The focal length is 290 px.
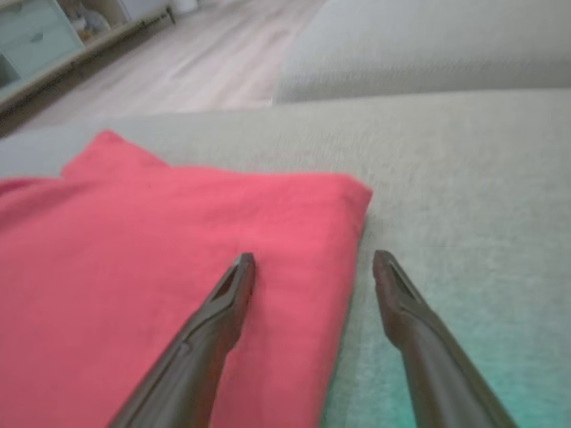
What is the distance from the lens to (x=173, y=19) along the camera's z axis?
104.70 inches

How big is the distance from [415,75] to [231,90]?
1098 millimetres

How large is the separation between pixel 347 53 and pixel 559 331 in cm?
40.7

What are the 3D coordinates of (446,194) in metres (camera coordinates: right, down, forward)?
(0.078, -0.010, 0.136)

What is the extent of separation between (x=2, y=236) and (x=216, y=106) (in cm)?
119.7

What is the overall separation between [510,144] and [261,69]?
1422 millimetres

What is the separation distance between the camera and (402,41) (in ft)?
1.233

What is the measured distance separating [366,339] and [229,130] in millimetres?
202

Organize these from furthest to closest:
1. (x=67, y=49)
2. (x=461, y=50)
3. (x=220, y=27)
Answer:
1. (x=220, y=27)
2. (x=67, y=49)
3. (x=461, y=50)

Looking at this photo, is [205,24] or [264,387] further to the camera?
[205,24]

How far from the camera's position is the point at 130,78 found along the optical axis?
1.803 m

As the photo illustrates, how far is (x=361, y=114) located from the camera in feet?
0.729

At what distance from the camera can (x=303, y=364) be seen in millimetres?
84

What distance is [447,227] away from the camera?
122 mm

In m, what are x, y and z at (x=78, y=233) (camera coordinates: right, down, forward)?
(-0.092, 0.009, 0.137)

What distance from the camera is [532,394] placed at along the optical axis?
0.242ft

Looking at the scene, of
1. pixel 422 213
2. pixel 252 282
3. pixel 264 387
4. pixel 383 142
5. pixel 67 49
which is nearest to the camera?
pixel 264 387

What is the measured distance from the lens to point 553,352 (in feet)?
0.260

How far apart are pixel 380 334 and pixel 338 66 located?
0.385 metres

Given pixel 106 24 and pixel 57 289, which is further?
pixel 106 24

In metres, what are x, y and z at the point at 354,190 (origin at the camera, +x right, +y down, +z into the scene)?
(0.029, -0.010, 0.122)

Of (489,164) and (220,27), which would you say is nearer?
(489,164)

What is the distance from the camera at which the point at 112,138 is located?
210mm
